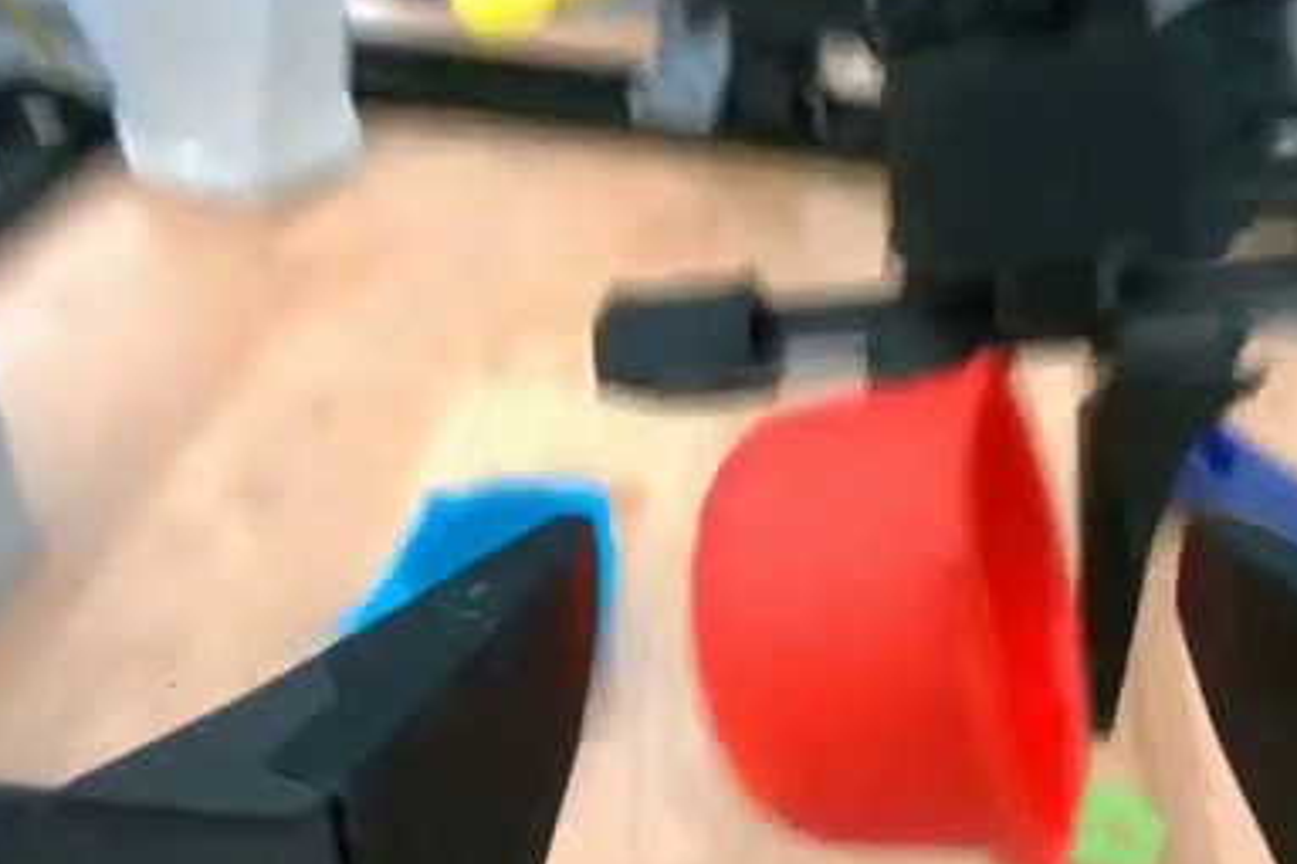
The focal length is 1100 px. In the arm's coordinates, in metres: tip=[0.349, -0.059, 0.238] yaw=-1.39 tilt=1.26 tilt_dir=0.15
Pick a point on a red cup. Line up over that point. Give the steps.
Red cup: at (888, 625)
Where the gripper would land: below the picture
Gap right in the picture ≈ 0.008 m
Gap up in the picture ≈ 0.021 m
Picture right, in the arm's axes = (cos(yaw), sin(yaw)) = (cos(-1.39), sin(-1.39)) = (0.180, -0.984)
Picture up, in the arm's axes = (-sin(yaw), cos(yaw)) = (0.984, 0.180)
Move = gap right × picture right + gap up × picture up = 0.008 × (0.180, -0.984) + 0.021 × (0.984, 0.180) = (0.022, -0.004) m
Goal = tip + move = (0.349, -0.059) + (0.022, -0.004) = (0.371, -0.063) m
Length of the move = √(0.022² + (-0.004)²) = 0.022 m
Lined up before moving (within 0.02 m)? 0.022 ≥ 0.02, so no
